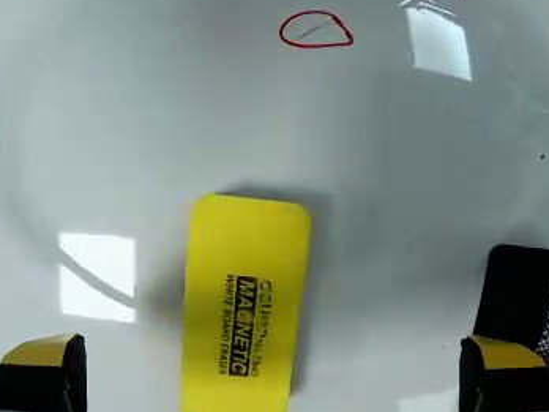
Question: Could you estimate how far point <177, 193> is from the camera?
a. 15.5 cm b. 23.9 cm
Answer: a.

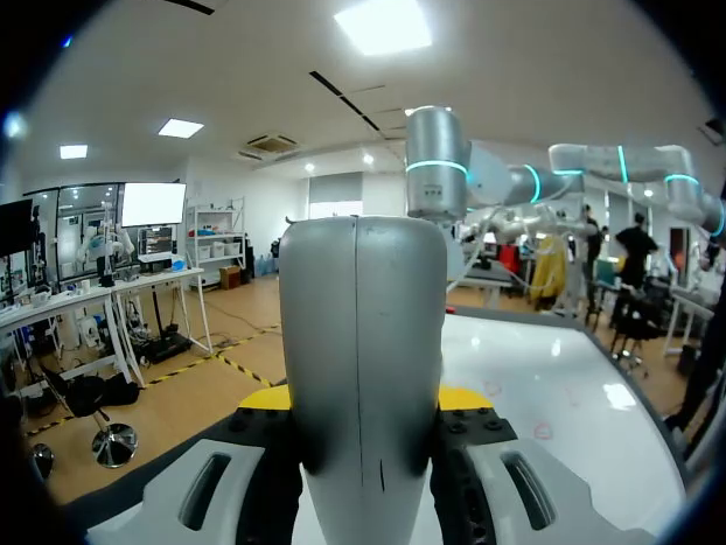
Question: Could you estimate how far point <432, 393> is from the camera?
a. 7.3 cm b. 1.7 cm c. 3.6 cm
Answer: a.

